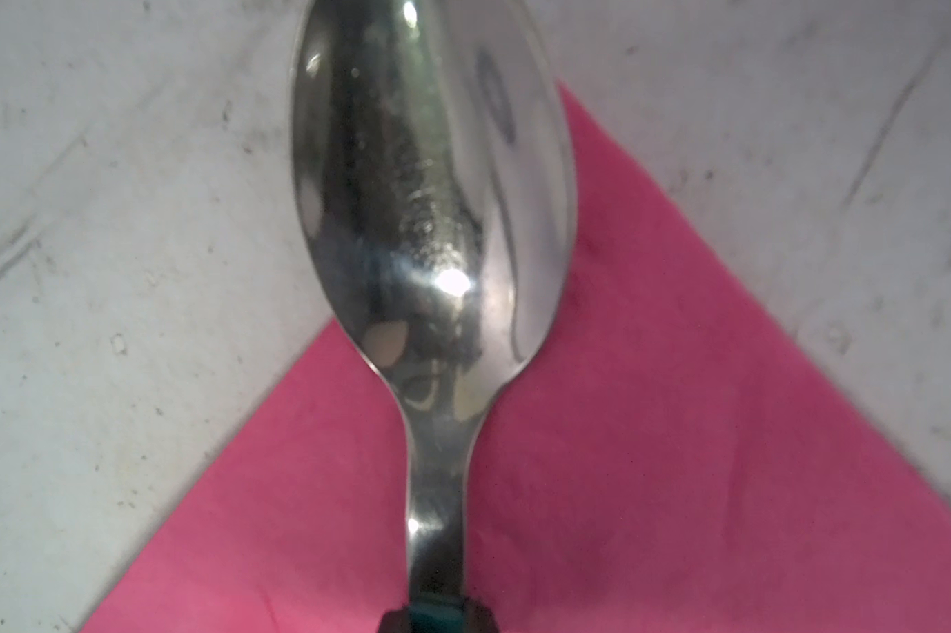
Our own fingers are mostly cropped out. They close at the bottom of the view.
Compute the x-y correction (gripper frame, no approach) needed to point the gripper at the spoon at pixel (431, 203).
0.1 centimeters right / 7.6 centimeters up

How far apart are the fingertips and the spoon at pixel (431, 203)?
7.7 centimeters

